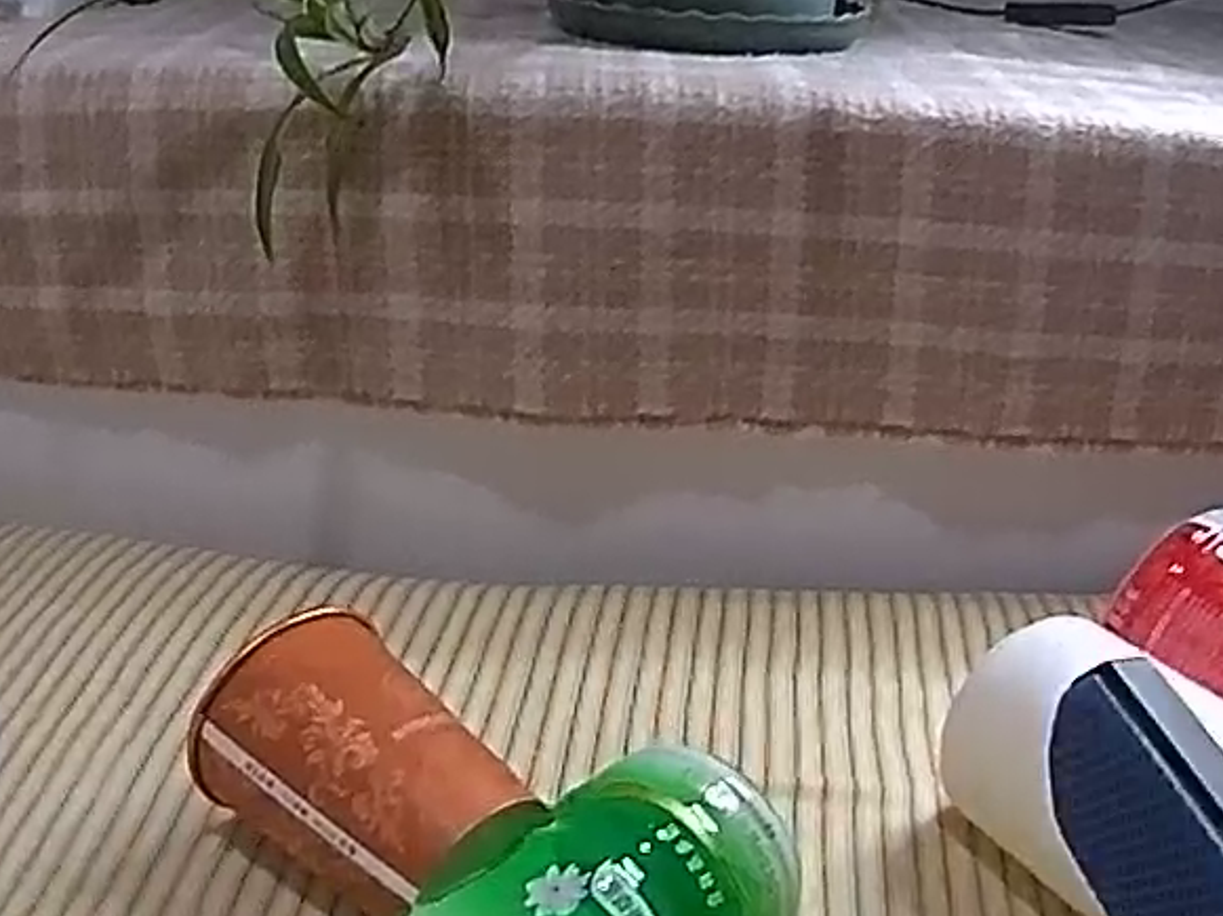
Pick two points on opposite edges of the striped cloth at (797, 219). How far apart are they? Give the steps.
Actual span ≈ 13.9 cm
Endpoints: (788, 428), (805, 60)
Apparent span = √((805 - 788)² + (428 - 60)²) = 368 px
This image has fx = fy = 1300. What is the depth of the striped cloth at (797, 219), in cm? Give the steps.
Depth = focal length × actual span / apparent span = 1300 × 13.9 / 368 = 49.1 cm
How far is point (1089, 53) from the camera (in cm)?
58.1
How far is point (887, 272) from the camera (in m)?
0.466
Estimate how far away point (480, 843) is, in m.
0.289
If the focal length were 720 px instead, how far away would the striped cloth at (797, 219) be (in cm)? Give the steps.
Depth = focal length × actual span / apparent span = 720 × 13.9 / 368 = 27.2 cm
